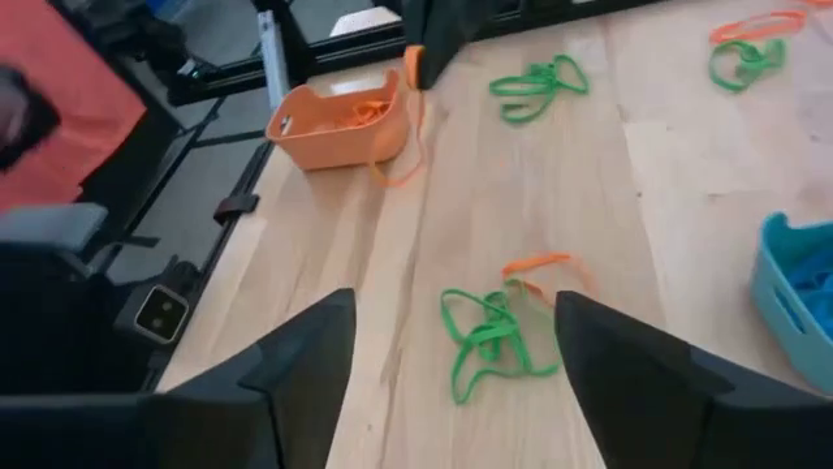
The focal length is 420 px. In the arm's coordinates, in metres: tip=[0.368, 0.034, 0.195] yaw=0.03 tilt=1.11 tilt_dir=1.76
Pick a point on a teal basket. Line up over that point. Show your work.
Teal basket: pixel (788, 246)
Where the gripper would land: below the image
Error right in the image ~ 0.174 m
Error up in the image ~ 0.108 m
Image right, in the arm's axes = (cos(yaw), sin(yaw)) = (cos(0.03), sin(0.03)) = (1.000, 0.030)
Image up, in the arm's axes = (-sin(yaw), cos(yaw)) = (-0.030, 1.000)
Move = error right * image right + error up * image up = 0.174 * (1.000, 0.030) + 0.108 * (-0.030, 1.000) = (0.171, 0.113) m
New position = tip + move = (0.368, 0.034) + (0.171, 0.113) = (0.539, 0.147) m
Distance to move = sqrt(0.171**2 + 0.113**2) = 0.205 m
Lined up already (within 0.02 m)? 0.205 >= 0.02, so no
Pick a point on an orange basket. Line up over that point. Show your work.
Orange basket: pixel (319, 149)
Where the gripper would land: below the image
Error right in the image ~ -0.171 m
Error up in the image ~ 0.318 m
Image right, in the arm's axes = (cos(yaw), sin(yaw)) = (cos(0.03), sin(0.03)) = (1.000, 0.030)
Image up, in the arm's axes = (-sin(yaw), cos(yaw)) = (-0.030, 1.000)
Move = error right * image right + error up * image up = -0.171 * (1.000, 0.030) + 0.318 * (-0.030, 1.000) = (-0.181, 0.313) m
New position = tip + move = (0.368, 0.034) + (-0.181, 0.313) = (0.187, 0.347) m
Distance to move = sqrt((-0.181)**2 + 0.313**2) = 0.362 m
Lined up already (within 0.02 m)? 0.362 >= 0.02, so no
